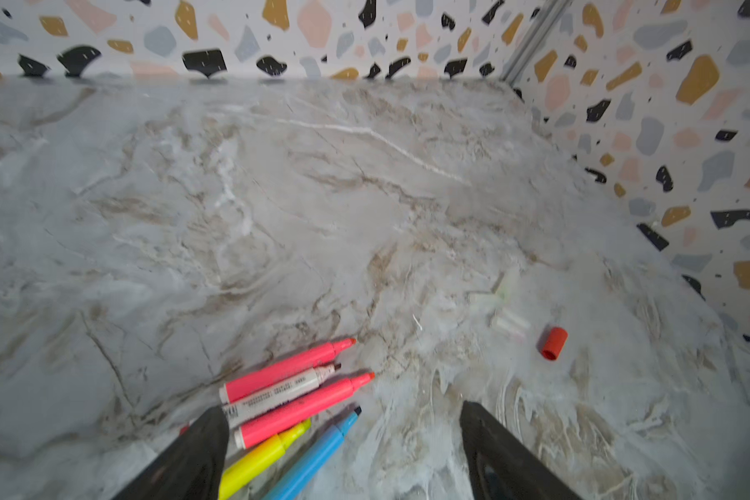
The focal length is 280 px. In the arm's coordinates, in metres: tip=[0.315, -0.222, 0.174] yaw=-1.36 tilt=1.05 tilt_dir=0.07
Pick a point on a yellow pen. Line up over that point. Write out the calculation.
Yellow pen: pixel (261, 458)
Spot straight below the gripper: (294, 442)
Offset right in the image: about -0.024 m
Offset up in the image: about -0.010 m
Image right, in the arm's axes = (cos(yaw), sin(yaw)) = (cos(-1.36), sin(-1.36)) = (0.209, -0.978)
Image up, in the arm's axes = (-sin(yaw), cos(yaw)) = (0.978, 0.209)
Move = offset right * image right + offset up * image up = -0.024 * (0.209, -0.978) + (-0.010) * (0.978, 0.209) = (-0.015, 0.021) m
Goal = tip + move = (0.315, -0.222) + (-0.015, 0.021) = (0.300, -0.201) m
Distance to move = sqrt((-0.015)^2 + 0.021^2) = 0.026 m
Lined up before the move (within 0.02 m)? 0.026 >= 0.02, so no
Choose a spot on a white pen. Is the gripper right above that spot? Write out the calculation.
White pen: pixel (283, 392)
Spot straight below the gripper: (294, 442)
Offset right in the image: about -0.013 m
Offset up in the image: about 0.032 m
Image right, in the arm's axes = (cos(yaw), sin(yaw)) = (cos(-1.36), sin(-1.36)) = (0.209, -0.978)
Image up, in the arm's axes = (-sin(yaw), cos(yaw)) = (0.978, 0.209)
Move = offset right * image right + offset up * image up = -0.013 * (0.209, -0.978) + 0.032 * (0.978, 0.209) = (0.029, 0.019) m
Goal = tip + move = (0.315, -0.222) + (0.029, 0.019) = (0.344, -0.203) m
Distance to move = sqrt(0.029^2 + 0.019^2) = 0.035 m
Lined up (within 0.02 m)? 0.035 >= 0.02, so no
